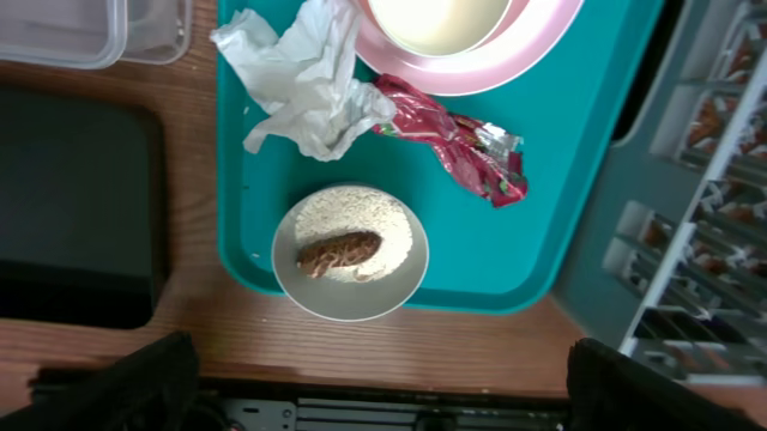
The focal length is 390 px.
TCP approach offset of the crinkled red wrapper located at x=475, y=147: 20.9 centimeters
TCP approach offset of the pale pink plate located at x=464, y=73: 22.9 centimeters
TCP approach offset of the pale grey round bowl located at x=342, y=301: 19.7 centimeters
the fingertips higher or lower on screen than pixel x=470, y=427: Higher
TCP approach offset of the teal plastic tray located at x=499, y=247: 24.2 centimeters
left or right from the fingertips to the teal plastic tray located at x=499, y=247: Right
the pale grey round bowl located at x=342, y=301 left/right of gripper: Left
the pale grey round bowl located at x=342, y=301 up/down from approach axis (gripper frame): Down: 14.0 centimeters
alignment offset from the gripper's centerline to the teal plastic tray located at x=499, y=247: Right: 10.7 centimeters, then down: 11.3 centimeters
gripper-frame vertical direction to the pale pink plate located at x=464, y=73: Up
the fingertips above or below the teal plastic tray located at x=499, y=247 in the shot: Below
